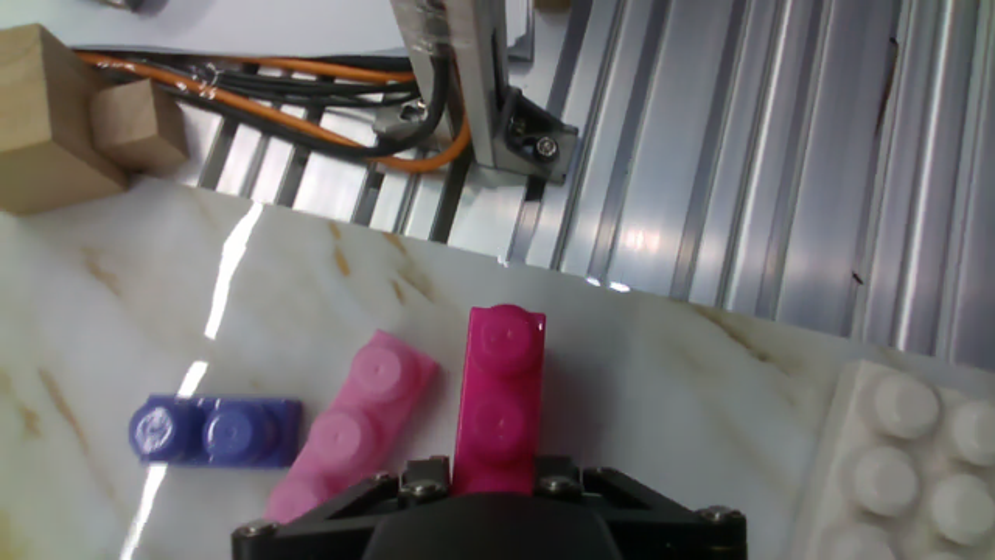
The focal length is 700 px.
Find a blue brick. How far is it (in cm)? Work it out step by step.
Location: (223, 433)
Edge pixels: (214, 467), (215, 397)
Size in the image = √((215 − 214)² + (467 − 397)²) = 70 px
Physical size ≈ 2.9 cm
Distance = focal length × physical size / size in the image = 700 × 2.9 / 70 = 29.0 cm
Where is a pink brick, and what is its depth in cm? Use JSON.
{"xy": [358, 428], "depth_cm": 28.7}
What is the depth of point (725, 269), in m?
0.34
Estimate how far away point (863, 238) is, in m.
0.34
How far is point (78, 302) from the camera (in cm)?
34.1
